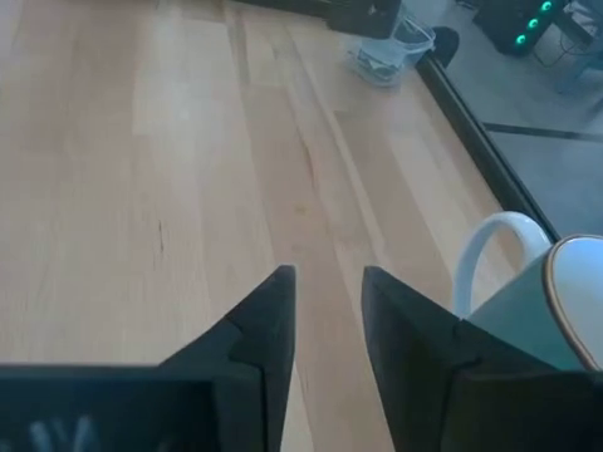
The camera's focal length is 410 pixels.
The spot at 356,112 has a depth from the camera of 42.4 centimetres.
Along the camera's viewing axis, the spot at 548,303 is 17.2 centimetres out.
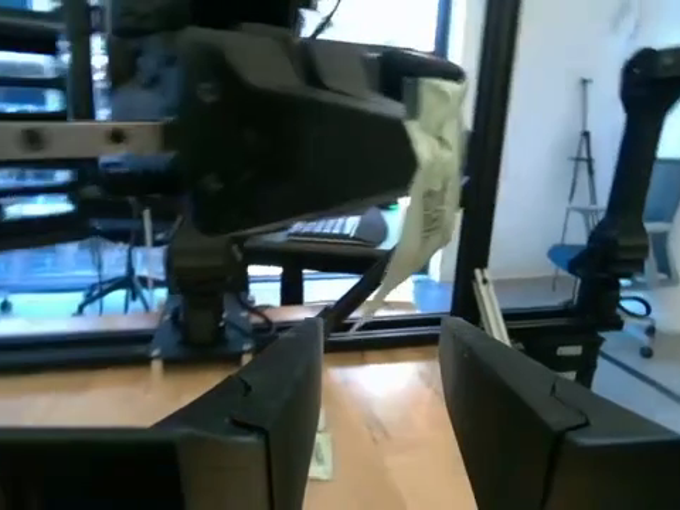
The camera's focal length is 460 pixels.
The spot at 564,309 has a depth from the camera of 71.5 centimetres.
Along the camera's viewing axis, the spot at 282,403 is 6.5 centimetres out.
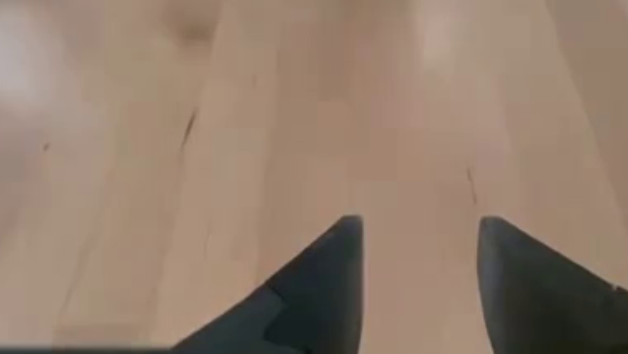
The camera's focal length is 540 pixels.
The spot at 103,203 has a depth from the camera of 31.5 centimetres.
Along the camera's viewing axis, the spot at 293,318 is 6.7 centimetres out.
